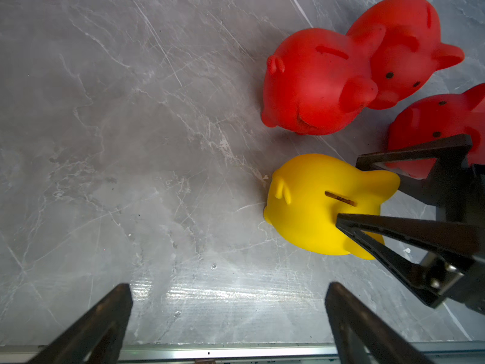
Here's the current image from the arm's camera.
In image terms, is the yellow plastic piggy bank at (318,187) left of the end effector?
No.

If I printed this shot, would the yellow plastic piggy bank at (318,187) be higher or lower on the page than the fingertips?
Higher.

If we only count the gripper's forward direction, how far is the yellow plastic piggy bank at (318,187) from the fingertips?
10.3 cm.

